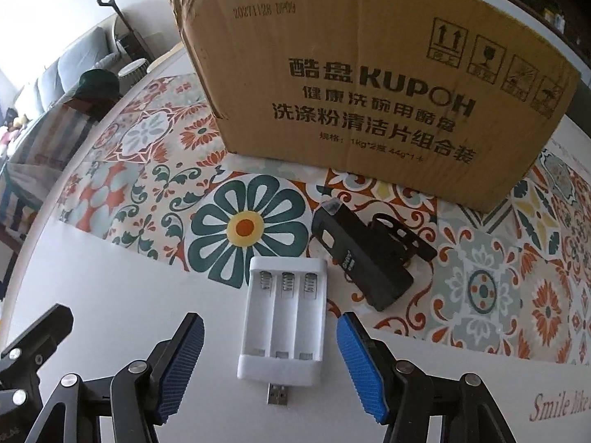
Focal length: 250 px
Prompt: In photo terms, if a rope tied to the brown cardboard box at [396, 78] is pulled leftwards, does the brown cardboard box at [396, 78] move toward the centre or away from the centre?
Response: toward the centre

Prompt: Would turning the camera left swing it toward or away from the brown cardboard box at [396, 78]?
Response: away from

